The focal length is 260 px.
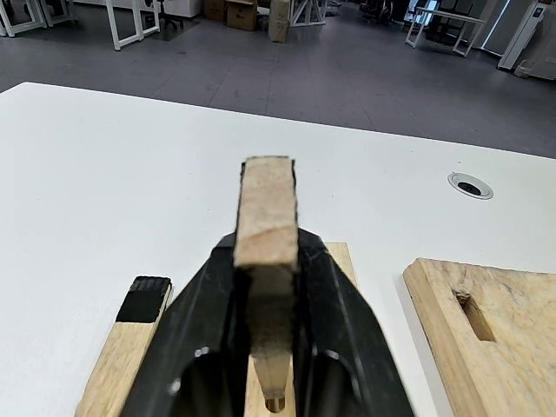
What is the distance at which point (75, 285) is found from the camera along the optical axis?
19.3 centimetres

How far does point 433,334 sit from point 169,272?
0.663ft

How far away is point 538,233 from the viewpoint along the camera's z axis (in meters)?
0.310

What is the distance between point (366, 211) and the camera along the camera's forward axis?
11.72 inches

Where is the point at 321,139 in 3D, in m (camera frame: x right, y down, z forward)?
(0.067, -0.127, 0.405)

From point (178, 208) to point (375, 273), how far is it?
0.646 feet

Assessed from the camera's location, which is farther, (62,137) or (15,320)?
(62,137)

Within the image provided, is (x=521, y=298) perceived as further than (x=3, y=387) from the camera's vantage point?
Yes

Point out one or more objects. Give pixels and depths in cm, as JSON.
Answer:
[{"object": "short wooden crossbar", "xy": [267, 217], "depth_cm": 6.3}]

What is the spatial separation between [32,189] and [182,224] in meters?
0.151

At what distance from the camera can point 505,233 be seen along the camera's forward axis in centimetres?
30.2

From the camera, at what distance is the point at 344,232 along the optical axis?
26.8 centimetres

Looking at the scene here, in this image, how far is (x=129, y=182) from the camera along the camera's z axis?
279 mm

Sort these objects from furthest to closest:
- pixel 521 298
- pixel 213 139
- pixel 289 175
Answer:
pixel 213 139 → pixel 521 298 → pixel 289 175

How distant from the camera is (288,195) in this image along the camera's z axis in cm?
6.8

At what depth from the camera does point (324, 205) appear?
11.63 inches

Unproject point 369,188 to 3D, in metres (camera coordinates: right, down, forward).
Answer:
(0.116, -0.042, 0.330)

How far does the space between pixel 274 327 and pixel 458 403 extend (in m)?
0.162
